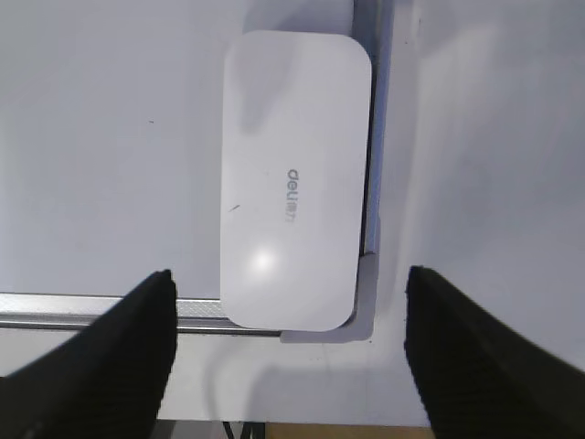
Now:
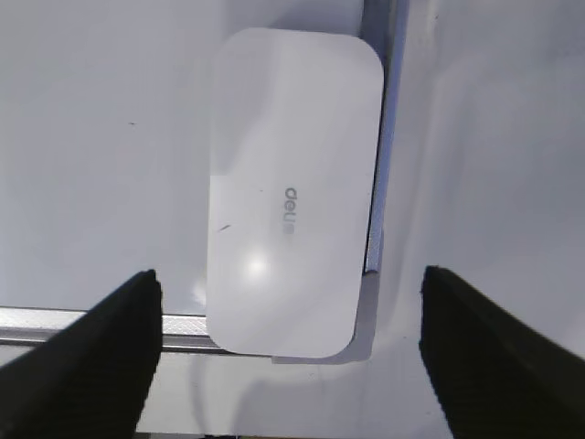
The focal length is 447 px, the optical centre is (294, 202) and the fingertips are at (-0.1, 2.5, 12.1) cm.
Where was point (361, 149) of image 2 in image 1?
[354, 132]
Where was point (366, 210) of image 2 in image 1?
[360, 189]
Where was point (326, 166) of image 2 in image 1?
[324, 149]
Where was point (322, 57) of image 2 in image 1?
[318, 53]
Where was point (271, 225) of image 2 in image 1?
[275, 205]
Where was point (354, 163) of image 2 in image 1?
[348, 145]
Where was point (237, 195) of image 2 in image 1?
[245, 178]
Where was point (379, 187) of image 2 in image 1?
[373, 168]
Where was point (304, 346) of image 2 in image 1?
[308, 319]
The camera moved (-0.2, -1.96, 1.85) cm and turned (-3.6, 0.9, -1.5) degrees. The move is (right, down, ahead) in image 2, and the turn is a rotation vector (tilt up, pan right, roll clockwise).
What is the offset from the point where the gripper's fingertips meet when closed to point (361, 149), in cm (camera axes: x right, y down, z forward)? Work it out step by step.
Match in image 1: (354, 132)
Lens distortion: small
Without the rotation = (354, 132) rotated by (3.6, -0.9, 1.5) degrees = (350, 105)
Disparity in y = 105 - 149 = -44 px
Pixels from centre = 105 - 202 = -97 px
Depth = (focal length * move down - pixels from centre * move ahead) / disparity = (447 * (-1.96) - (-97) * 1.85) / (-44) = (-876.12 - (-179.45)) / (-44) = -696.67 / (-44) = 15.8 cm
Right of the camera = (x - centre x) * depth / focal length = (361 - 294) * 15.8 / 447 = 2.4 cm
Down from the camera = (y - centre y) * depth / focal length = (149 - 202) * 15.8 / 447 = -1.9 cm
From the fingertips = (right, down, depth) - fingertips = (2.4, -1.9, 15.8) - (-0.1, 2.5, 12.1) = (2.5, -4.4, 3.7) cm
Is that point where the fingertips would close? no
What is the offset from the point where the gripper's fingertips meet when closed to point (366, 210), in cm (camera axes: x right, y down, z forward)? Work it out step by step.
Match in image 1: (360, 189)
Lens distortion: small
Without the rotation = (360, 189) rotated by (3.6, -0.9, 1.5) degrees = (354, 163)
Disparity in y = 163 - 210 = -47 px
Pixels from centre = 163 - 202 = -39 px
Depth = (focal length * move down - pixels from centre * move ahead) / disparity = (447 * (-1.96) - (-39) * 1.85) / (-47) = (-876.12 - (-72.15)) / (-47) = -803.97 / (-47) = 17.1 cm
Right of the camera = (x - centre x) * depth / focal length = (366 - 294) * 17.1 / 447 = 2.8 cm
Down from the camera = (y - centre y) * depth / focal length = (210 - 202) * 17.1 / 447 = 0.3 cm
From the fingertips = (right, down, depth) - fingertips = (2.8, 0.3, 17.1) - (-0.1, 2.5, 12.1) = (2.9, -2.2, 5.0) cm
Is that point where the fingertips would close? no
